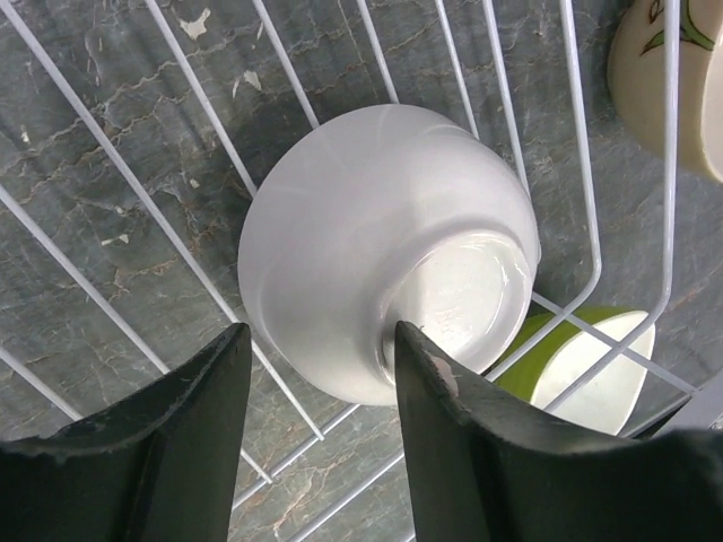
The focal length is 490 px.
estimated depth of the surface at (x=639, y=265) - 35cm
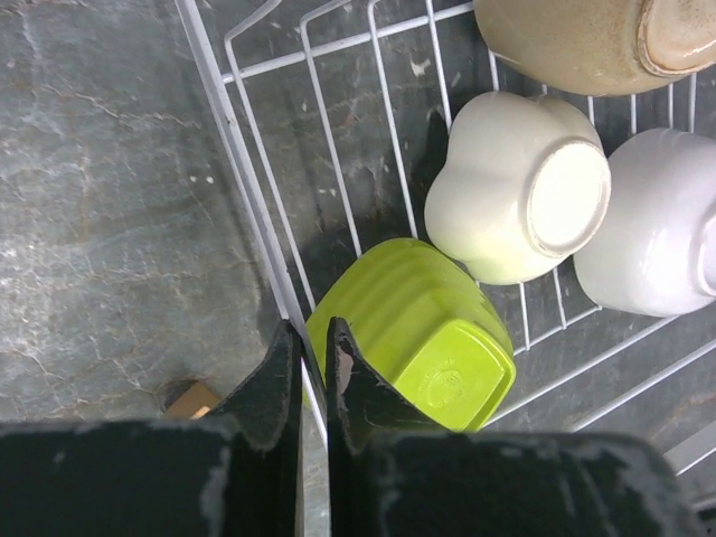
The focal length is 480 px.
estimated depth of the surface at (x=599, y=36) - 18cm
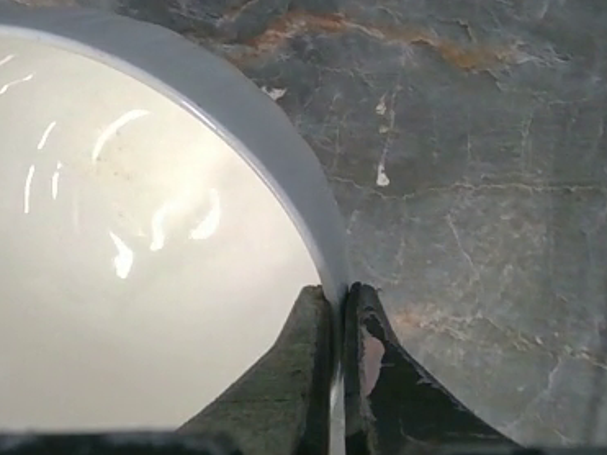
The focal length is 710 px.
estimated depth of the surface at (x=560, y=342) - 26cm
